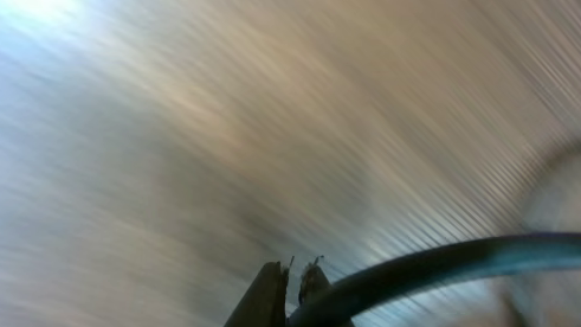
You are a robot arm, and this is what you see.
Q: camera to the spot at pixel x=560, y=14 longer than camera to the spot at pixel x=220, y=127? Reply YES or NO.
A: YES
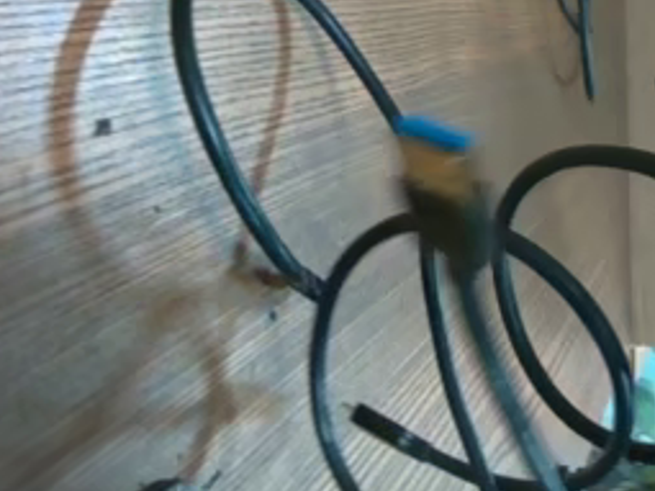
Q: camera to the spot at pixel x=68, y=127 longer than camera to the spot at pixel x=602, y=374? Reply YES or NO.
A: NO
